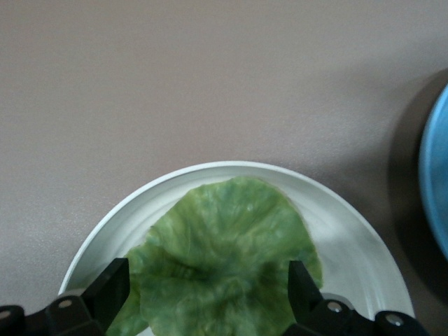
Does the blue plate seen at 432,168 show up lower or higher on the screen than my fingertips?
Higher.

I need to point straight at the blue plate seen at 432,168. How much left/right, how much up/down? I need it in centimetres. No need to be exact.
Right by 14 cm and up by 6 cm.

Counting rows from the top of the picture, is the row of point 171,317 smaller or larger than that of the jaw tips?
Larger.

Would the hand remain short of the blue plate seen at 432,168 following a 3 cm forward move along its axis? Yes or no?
No.

